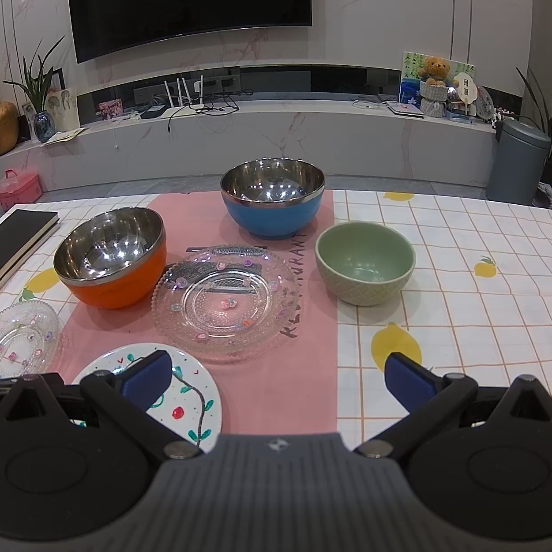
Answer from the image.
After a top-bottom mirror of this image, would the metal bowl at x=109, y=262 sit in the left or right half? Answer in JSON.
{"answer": "left"}
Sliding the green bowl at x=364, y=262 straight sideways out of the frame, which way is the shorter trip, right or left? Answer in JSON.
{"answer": "right"}
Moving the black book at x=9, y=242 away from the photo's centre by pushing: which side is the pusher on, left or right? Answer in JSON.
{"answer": "right"}
